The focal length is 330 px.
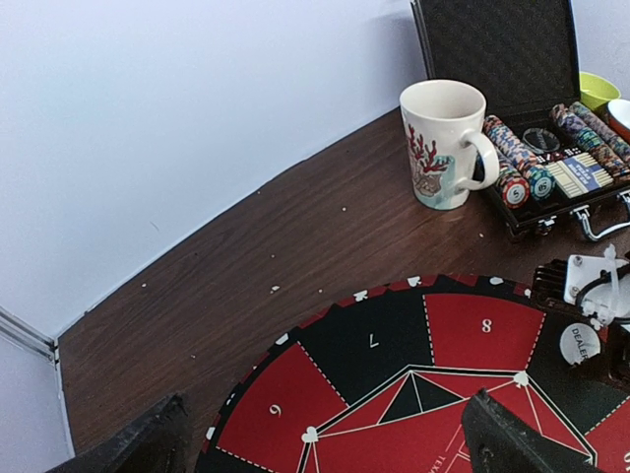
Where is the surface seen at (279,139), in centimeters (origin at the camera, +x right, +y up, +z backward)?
(-7.0, 16.4, -48.7)

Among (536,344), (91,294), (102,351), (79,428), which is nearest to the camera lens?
(536,344)

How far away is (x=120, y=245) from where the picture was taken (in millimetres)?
430

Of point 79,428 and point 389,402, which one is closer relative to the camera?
point 389,402

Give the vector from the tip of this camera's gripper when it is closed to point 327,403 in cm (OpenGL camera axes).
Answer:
(0.1, -9.5, -19.5)

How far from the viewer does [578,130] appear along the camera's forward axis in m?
0.38

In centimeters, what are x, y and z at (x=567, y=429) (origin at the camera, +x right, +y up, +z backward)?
(22.0, -16.5, -21.3)

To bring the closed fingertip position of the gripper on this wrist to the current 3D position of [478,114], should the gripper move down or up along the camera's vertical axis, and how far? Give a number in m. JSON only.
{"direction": "up", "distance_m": 0.181}

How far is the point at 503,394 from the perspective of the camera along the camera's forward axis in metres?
0.25

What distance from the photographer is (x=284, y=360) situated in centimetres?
32.4

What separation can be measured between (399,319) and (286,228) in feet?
0.64

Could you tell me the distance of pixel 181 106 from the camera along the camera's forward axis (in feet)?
1.24

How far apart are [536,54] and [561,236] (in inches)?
12.27

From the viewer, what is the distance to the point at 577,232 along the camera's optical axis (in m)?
0.33

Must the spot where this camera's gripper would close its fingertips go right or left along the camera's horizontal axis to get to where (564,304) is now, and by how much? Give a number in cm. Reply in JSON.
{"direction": "right", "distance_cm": 16.3}

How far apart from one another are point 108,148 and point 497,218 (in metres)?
0.50

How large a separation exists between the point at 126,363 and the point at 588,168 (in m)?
0.67

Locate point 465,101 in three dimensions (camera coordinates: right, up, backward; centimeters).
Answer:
(15.8, 16.2, -32.6)

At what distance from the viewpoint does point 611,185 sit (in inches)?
12.44

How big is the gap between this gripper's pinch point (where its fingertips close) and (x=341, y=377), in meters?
0.22

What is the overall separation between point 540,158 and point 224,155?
17.87 inches

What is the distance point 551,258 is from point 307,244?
0.30 m

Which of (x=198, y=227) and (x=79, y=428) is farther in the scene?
(x=198, y=227)

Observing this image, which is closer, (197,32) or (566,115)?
(197,32)

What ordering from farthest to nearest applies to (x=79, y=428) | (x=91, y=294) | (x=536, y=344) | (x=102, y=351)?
(x=91, y=294), (x=102, y=351), (x=79, y=428), (x=536, y=344)

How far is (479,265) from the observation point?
34.1cm

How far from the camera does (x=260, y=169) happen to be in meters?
0.50
